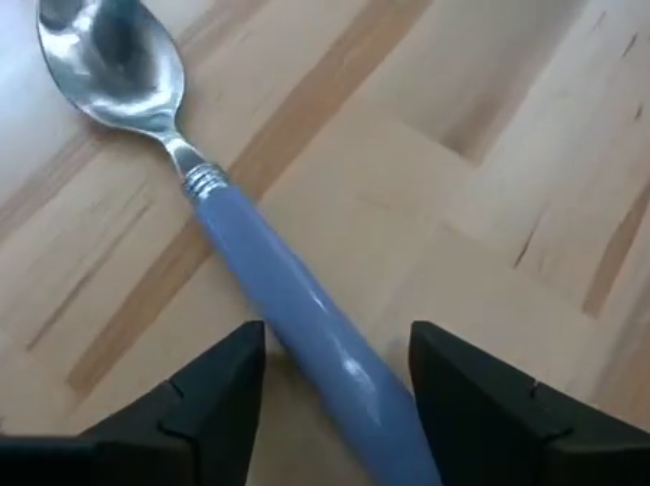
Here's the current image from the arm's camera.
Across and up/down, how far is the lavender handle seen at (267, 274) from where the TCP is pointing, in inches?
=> Left: 0.7 inches / up: 0.6 inches
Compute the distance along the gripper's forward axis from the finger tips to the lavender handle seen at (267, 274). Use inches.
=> About 0.2 inches
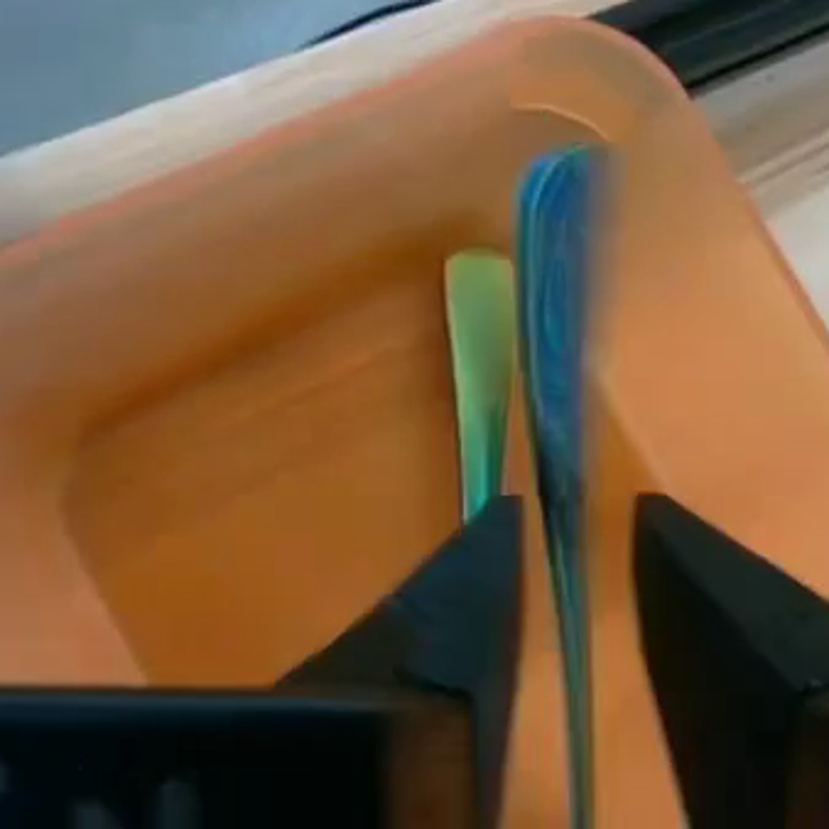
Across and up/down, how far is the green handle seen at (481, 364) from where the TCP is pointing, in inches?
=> Left: 0.7 inches / up: 0.3 inches
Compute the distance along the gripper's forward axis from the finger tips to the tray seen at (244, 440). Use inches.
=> About 2.0 inches
